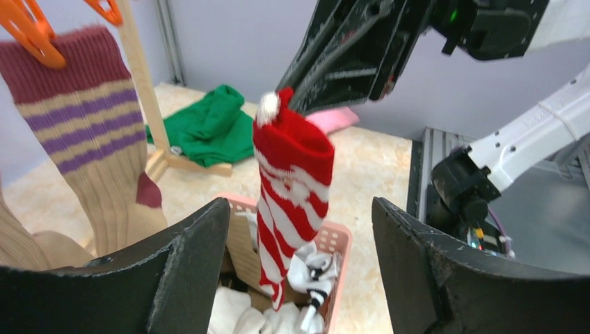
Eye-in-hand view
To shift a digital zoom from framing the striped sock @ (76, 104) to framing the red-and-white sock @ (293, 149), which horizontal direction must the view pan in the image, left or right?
Right
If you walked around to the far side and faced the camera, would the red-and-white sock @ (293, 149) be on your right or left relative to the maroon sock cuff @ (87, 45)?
Left
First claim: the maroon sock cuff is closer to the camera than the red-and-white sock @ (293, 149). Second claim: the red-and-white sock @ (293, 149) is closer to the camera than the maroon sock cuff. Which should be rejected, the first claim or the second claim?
The first claim
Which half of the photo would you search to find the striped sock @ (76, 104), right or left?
Left
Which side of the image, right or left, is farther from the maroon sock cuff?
Right
